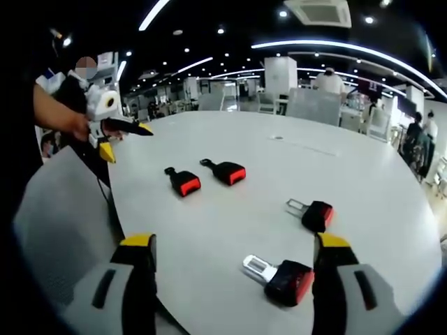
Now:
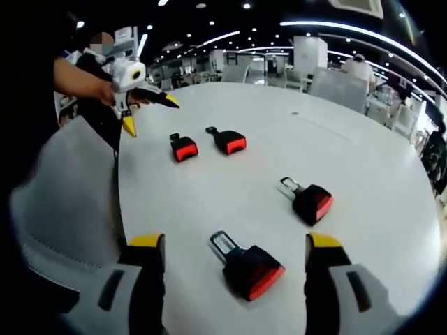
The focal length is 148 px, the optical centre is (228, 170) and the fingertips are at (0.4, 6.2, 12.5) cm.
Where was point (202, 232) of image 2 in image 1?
[231, 261]
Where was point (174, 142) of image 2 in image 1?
[171, 176]
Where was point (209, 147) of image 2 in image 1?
[208, 179]
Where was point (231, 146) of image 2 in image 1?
[233, 177]
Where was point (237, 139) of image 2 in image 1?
[237, 170]
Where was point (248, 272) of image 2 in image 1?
[288, 283]
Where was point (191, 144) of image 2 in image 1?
[194, 178]
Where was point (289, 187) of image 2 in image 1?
[295, 207]
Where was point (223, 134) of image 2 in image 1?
[222, 166]
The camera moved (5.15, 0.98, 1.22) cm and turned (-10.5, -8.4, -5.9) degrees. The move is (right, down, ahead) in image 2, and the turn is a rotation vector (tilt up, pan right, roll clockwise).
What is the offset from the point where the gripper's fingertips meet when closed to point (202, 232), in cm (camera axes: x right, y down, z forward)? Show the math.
In image 1: (231, 261)
Lens distortion: significant, but it mostly cancels in the depth
With the camera's turn undone = (231, 261) rotated by (10.5, 8.4, 5.9) degrees = (244, 229)
Shift in x = 244 − 202 = 42 px
Pixels from centre = 244 − 228 = 16 px
Depth = (focal length × move right − pixels from centre × move ahead) ÷ shift = (148 × 5.15 − 16 × 1.22) ÷ 42 = (762.2 − 19.52) ÷ 42 = 742.68 ÷ 42 = 17.7 cm
Right of the camera ≈ -3.3 cm
Down from the camera ≈ 8.0 cm
Offset = (right, down, depth) − fingertips = (-3.3, 8.0, 17.7) − (0.4, 6.2, 12.5) = (-3.7, 1.8, 5.2) cm
Between the fingers? no
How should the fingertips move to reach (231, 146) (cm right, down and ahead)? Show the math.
In image 1: (233, 177)
Lens distortion: small
With the camera's turn undone = (233, 177) rotated by (10.5, 8.4, 5.9) degrees = (256, 151)
Shift in x = 256 − 231 = 25 px
Pixels from centre = 256 − 228 = 28 px
Depth = (focal length × move right − pixels from centre × move ahead) ÷ shift = (148 × 5.15 − 28 × 1.22) ÷ 25 = (762.2 − 34.16) ÷ 25 = 728.04 ÷ 25 = 29.1 cm
Right of the camera ≈ 0.6 cm
Down from the camera ≈ -4.9 cm
Offset = (right, down, depth) − fingertips = (0.6, -4.9, 29.1) − (0.4, 6.2, 12.5) = (0.2, -11.1, 16.6) cm
Between the fingers? no
